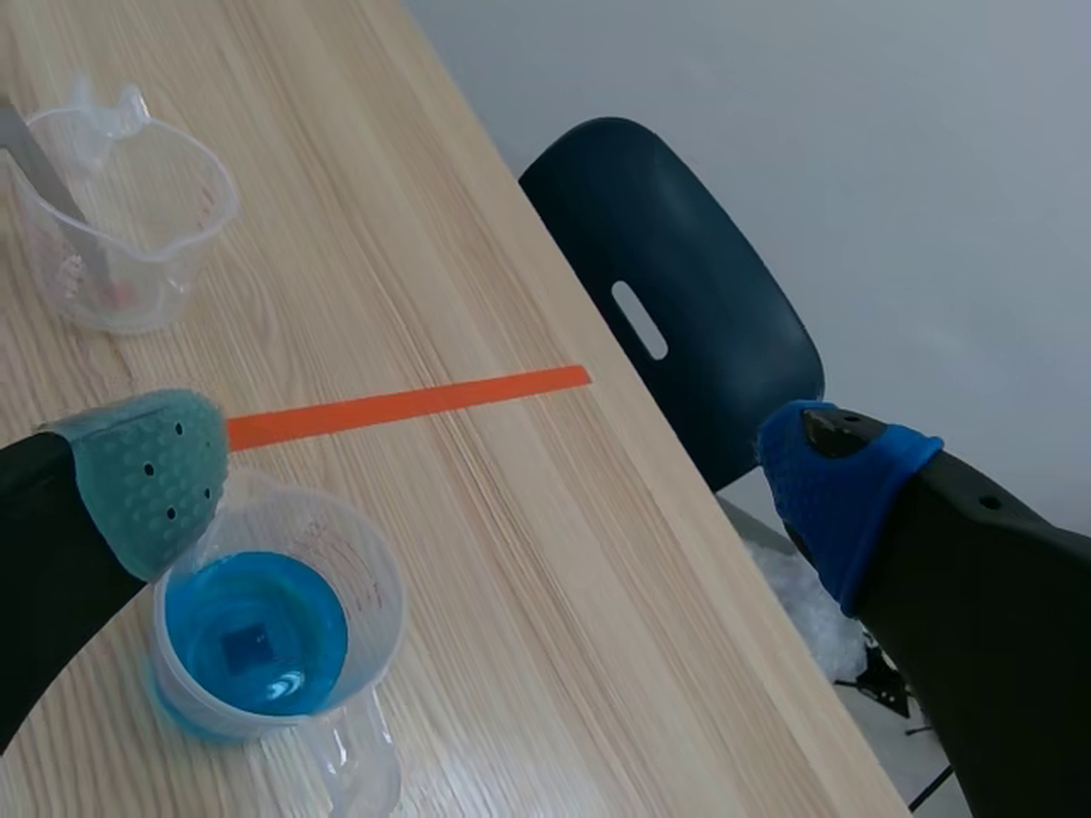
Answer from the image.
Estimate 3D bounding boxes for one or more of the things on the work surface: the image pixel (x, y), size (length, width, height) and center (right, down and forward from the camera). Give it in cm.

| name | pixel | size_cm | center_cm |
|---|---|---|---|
| clear plastic measuring cup | [135, 207] | [12.2, 8.6, 8.8] | [-22.4, -10.3, 35.8] |

